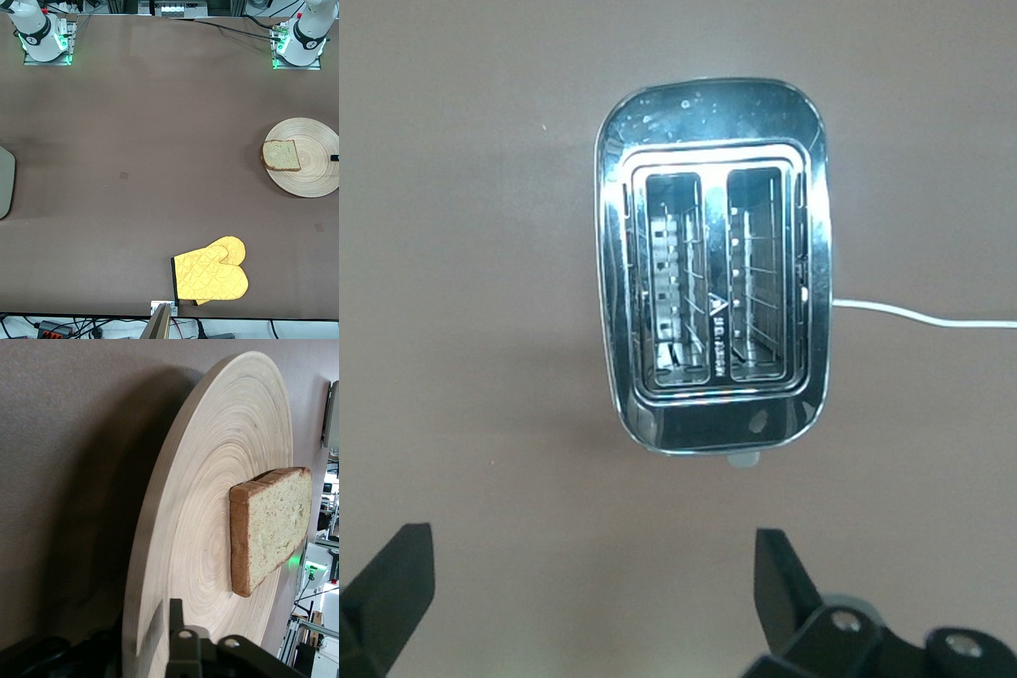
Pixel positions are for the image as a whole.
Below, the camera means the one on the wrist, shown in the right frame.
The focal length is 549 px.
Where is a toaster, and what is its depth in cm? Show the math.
Location: (715, 270)
Opposite edges: (707, 79), (723, 453)
Apparent size = √((723 - 707)² + (453 - 79)²) = 374 px
Physical size ≈ 24.7 cm
Distance = focal length × physical size / apparent size = 549 × 24.7 / 374 = 36.3 cm
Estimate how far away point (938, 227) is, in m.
0.537
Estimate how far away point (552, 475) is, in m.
0.579
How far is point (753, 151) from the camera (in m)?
0.346
